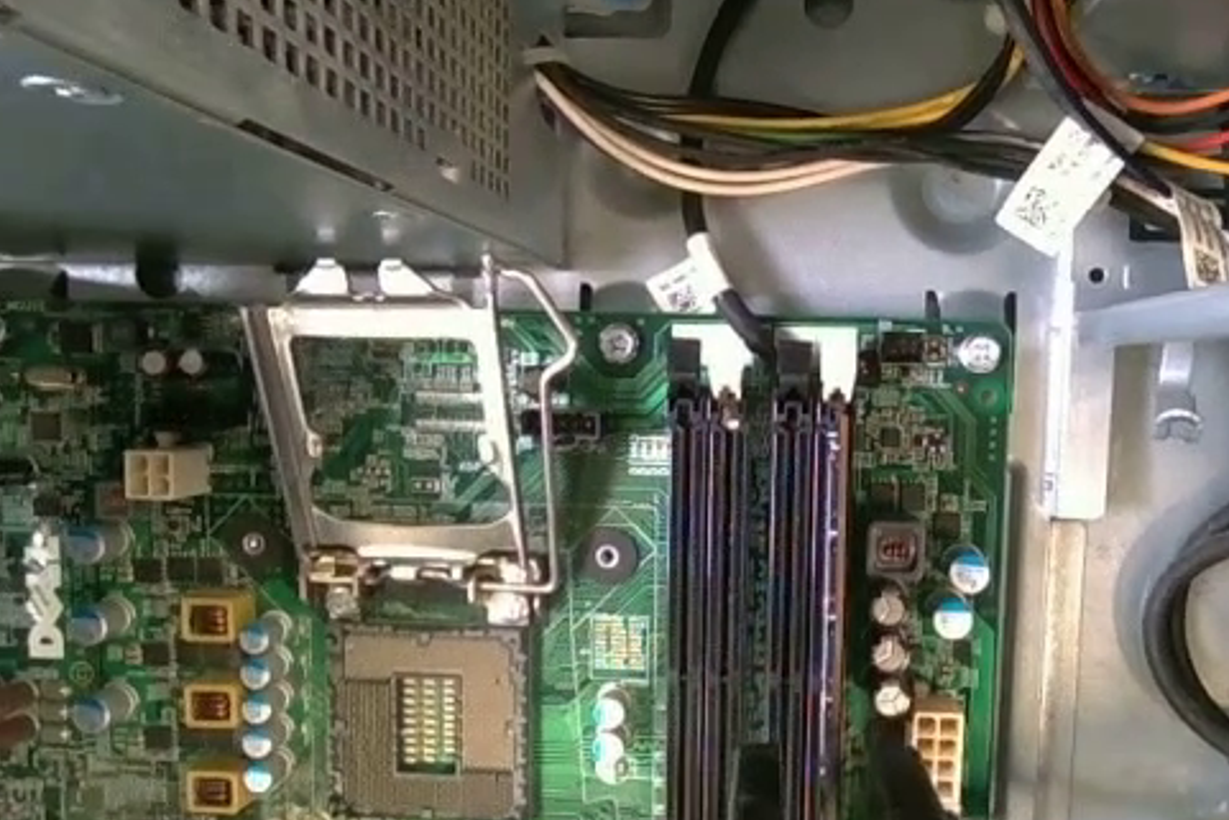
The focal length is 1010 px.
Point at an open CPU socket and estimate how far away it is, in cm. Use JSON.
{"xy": [417, 721], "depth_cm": 21.2}
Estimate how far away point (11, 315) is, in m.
0.207
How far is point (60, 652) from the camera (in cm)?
21.5
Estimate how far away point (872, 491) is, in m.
0.204
